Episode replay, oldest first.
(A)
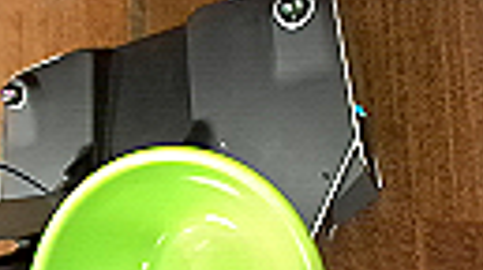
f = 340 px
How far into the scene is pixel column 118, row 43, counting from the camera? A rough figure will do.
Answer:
From where the picture was taken, pixel column 118, row 43 is about 943 mm away.
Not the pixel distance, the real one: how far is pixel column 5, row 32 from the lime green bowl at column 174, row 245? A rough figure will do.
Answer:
Going straight from pixel column 5, row 32 to the lime green bowl at column 174, row 245 covers 1224 mm.
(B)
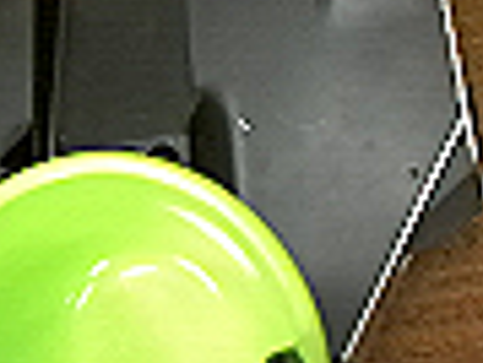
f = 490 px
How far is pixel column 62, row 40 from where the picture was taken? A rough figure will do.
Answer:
Pixel column 62, row 40 has a depth from the camera of 572 mm.
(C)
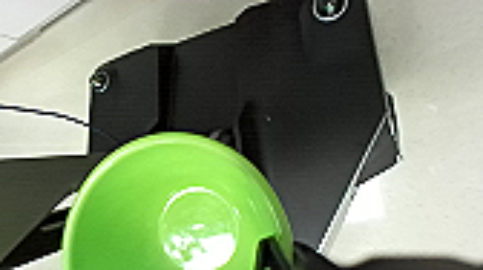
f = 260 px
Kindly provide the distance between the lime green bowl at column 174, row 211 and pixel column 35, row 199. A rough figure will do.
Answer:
The estimated distance from pixel column 35, row 199 to the lime green bowl at column 174, row 211 is 93 mm.
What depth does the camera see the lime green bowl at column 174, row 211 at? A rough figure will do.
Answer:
As far as I can tell, the lime green bowl at column 174, row 211 is 178 mm from the camera.
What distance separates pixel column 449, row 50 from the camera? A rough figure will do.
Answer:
The distance from the camera to pixel column 449, row 50 is 591 mm.
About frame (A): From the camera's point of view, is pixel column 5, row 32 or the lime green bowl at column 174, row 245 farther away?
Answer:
Ranking the lime green bowl at column 174, row 245 and pixel column 5, row 32 by depth, the farther comes out as pixel column 5, row 32.
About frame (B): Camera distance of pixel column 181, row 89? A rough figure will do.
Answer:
The depth of pixel column 181, row 89 is 497 mm.
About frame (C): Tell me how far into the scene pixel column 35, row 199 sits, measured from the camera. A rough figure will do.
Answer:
Measured from the camera, pixel column 35, row 199 is 175 mm away.
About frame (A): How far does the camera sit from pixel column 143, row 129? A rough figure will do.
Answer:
The depth of pixel column 143, row 129 is 573 mm.
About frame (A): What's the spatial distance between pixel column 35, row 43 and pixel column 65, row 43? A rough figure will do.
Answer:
Pixel column 35, row 43 and pixel column 65, row 43 sit about 118 mm from each other.
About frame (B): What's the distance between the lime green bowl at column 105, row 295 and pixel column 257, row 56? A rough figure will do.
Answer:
The actual distance between the lime green bowl at column 105, row 295 and pixel column 257, row 56 is close to 319 mm.
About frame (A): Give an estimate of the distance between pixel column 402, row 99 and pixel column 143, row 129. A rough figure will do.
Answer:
From pixel column 402, row 99 to pixel column 143, row 129 it is 492 mm.
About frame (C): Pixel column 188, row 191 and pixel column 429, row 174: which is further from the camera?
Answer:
Depth comparison of pixel column 188, row 191 and pixel column 429, row 174: the farther is pixel column 429, row 174.
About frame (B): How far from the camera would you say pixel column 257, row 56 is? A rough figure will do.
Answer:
The depth at pixel column 257, row 56 is 443 mm.
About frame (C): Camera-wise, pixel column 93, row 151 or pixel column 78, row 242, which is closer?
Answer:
Of pixel column 93, row 151 and pixel column 78, row 242, the shallower in depth is pixel column 78, row 242.
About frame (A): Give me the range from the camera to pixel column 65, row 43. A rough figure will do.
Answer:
From the lens, pixel column 65, row 43 is about 1013 mm away.
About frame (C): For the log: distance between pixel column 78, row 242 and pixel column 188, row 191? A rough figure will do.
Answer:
Measured in 3D, the distance from pixel column 78, row 242 to pixel column 188, row 191 is 67 mm.
